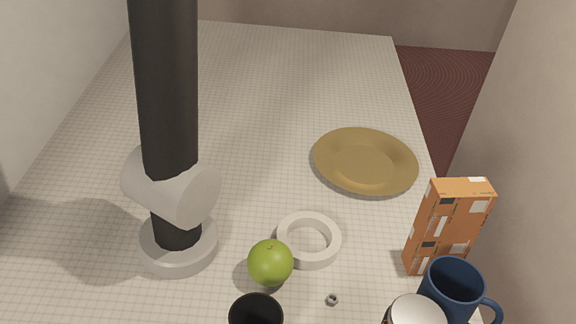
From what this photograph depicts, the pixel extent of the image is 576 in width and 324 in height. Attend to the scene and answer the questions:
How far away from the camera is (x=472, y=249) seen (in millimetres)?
1507

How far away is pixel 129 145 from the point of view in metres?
0.921

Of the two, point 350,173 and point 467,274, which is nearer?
point 467,274

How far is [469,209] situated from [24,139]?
76.8 centimetres

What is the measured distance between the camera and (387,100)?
1.128m

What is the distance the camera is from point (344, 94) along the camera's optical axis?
1.133 meters

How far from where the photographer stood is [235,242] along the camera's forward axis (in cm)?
75.3

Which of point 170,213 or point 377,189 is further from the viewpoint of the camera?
point 377,189

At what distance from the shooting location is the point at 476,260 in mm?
1472

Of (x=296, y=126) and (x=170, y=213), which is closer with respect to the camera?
(x=170, y=213)

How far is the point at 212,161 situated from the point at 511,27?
3.374 feet

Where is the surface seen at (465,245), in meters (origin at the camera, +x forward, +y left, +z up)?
(0.688, -0.269, -0.126)

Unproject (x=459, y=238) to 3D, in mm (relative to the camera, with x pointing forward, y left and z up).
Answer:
(676, -256, -115)

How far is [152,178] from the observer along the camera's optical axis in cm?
59.7

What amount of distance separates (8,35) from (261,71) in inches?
23.27

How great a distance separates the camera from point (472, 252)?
1.510 m

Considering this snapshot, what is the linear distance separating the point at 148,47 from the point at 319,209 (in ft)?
1.474
